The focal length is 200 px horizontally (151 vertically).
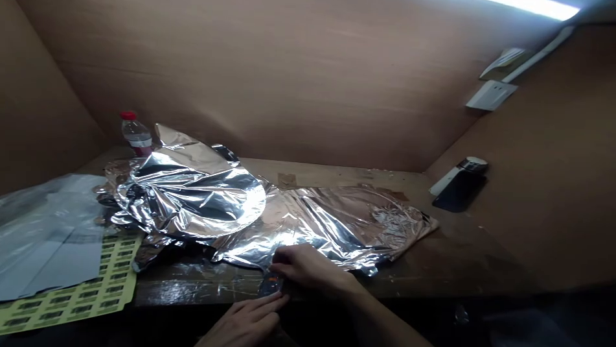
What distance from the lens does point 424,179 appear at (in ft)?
2.78

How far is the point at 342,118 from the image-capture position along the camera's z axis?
0.70m

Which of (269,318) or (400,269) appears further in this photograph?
(400,269)

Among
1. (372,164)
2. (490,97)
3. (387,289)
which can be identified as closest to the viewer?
(387,289)

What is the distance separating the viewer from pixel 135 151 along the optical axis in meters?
0.60

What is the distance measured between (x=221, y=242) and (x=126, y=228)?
20.5cm

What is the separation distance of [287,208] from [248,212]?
0.12m

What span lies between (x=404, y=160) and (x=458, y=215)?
12.60 inches

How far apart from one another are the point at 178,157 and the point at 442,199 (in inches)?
31.73

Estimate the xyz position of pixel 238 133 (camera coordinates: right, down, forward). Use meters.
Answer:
(-0.223, -0.167, 0.672)

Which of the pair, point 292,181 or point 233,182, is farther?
point 292,181

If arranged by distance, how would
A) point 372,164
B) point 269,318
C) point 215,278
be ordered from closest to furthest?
1. point 269,318
2. point 215,278
3. point 372,164

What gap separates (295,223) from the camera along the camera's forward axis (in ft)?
1.59

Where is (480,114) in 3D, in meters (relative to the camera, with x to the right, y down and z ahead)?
(0.542, -0.242, 0.708)

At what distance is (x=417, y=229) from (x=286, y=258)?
1.289 feet

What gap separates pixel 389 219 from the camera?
563 mm

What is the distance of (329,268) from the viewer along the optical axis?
0.31 metres

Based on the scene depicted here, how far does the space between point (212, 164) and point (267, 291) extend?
1.361 ft

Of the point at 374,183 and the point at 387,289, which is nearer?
the point at 387,289

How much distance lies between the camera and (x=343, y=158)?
804mm

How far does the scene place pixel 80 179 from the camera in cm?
45.7

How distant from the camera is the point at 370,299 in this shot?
10.99 inches

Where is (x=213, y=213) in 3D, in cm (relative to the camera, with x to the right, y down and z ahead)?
(-20.2, 11.3, 41.2)
